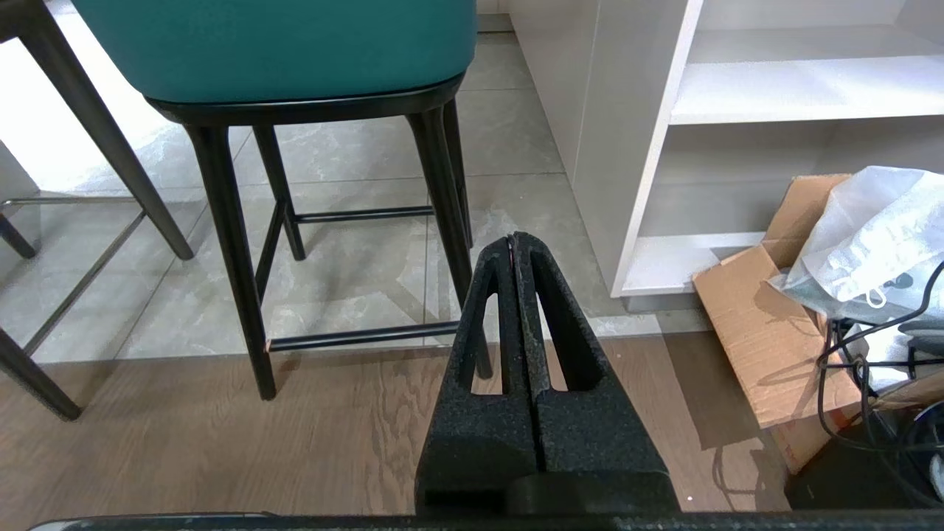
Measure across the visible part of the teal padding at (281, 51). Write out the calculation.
Actual size ≈ 34.8 cm
Edges: (106, 51), (473, 51)
Size in pixels = 473 − 106 = 367 px
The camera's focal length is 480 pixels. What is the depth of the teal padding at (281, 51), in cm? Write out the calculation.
Distance = focal length × actual size / size in pixels = 480 × 34.8 / 367 = 45.5 cm
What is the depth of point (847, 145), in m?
0.993
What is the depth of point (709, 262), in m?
0.906
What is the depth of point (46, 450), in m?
0.778
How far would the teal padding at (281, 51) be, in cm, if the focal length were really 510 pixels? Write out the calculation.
Distance = focal length × actual size / size in pixels = 510 × 34.8 / 367 = 48.4 cm
